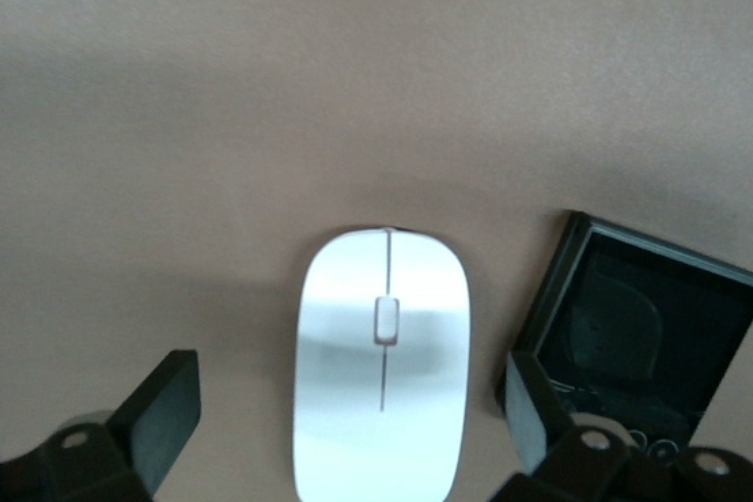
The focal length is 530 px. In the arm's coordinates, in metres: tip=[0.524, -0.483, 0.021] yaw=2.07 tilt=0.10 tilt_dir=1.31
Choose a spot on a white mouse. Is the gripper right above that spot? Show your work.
White mouse: pixel (382, 362)
Going straight down, the gripper lands at: (353, 381)
Offset right in the picture ≈ 0.009 m
Offset up in the picture ≈ 0.006 m
Picture right, in the arm's axes = (cos(yaw), sin(yaw)) = (cos(2.07), sin(2.07)) = (-0.479, 0.878)
Picture up, in the arm's axes = (-sin(yaw), cos(yaw)) = (-0.878, -0.479)
Move = offset right × picture right + offset up × picture up = 0.009 × (-0.479, 0.878) + 0.006 × (-0.878, -0.479) = (-0.010, 0.005) m
Target = tip + move = (0.524, -0.483) + (-0.010, 0.005) = (0.514, -0.478) m
Distance to move = √((-0.010)² + 0.005²) = 0.011 m
Lined up (within 0.02 m)? 0.011 < 0.02, so yes
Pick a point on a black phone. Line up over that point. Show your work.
Black phone: pixel (640, 328)
Going straight down, the gripper lands at: (353, 381)
Offset right in the picture ≈ 0.100 m
Offset up in the picture ≈ 0.008 m
Picture right, in the arm's axes = (cos(yaw), sin(yaw)) = (cos(2.07), sin(2.07)) = (-0.479, 0.878)
Picture up, in the arm's axes = (-sin(yaw), cos(yaw)) = (-0.878, -0.479)
Move = offset right × picture right + offset up × picture up = 0.100 × (-0.479, 0.878) + 0.008 × (-0.878, -0.479) = (-0.055, 0.084) m
Target = tip + move = (0.524, -0.483) + (-0.055, 0.084) = (0.469, -0.399) m
Distance to move = √((-0.055)² + 0.084²) = 0.100 m
Lined up before moving (within 0.02 m)? 0.100 ≥ 0.02, so no
